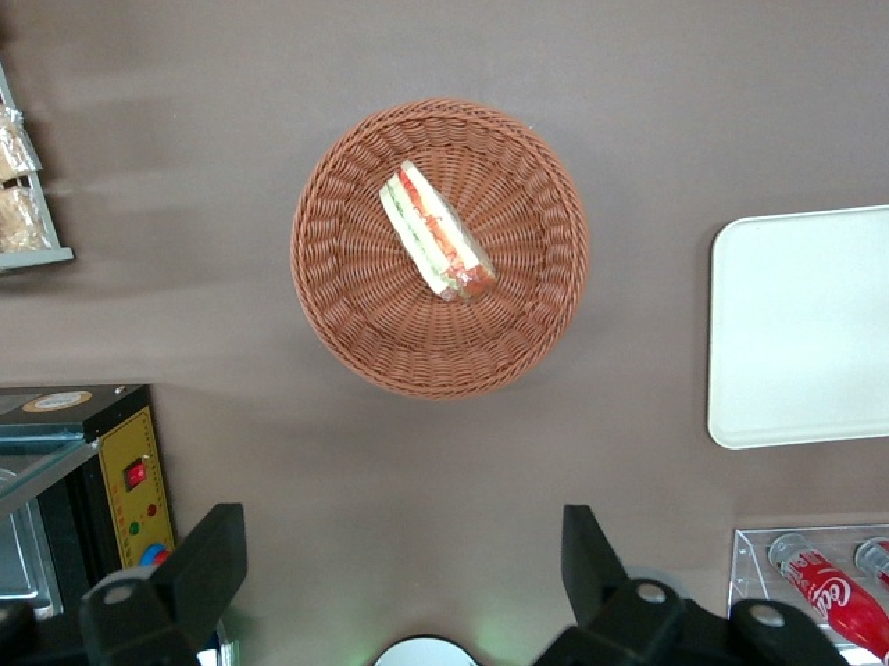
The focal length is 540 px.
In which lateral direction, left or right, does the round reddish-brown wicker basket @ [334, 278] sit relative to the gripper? Left.
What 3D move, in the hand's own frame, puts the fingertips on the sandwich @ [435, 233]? 3 millimeters right; 93 millimeters up; 332 millimeters forward.
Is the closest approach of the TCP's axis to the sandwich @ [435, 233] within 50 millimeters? No.
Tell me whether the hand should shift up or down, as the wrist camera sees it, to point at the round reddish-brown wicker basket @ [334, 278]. Up.
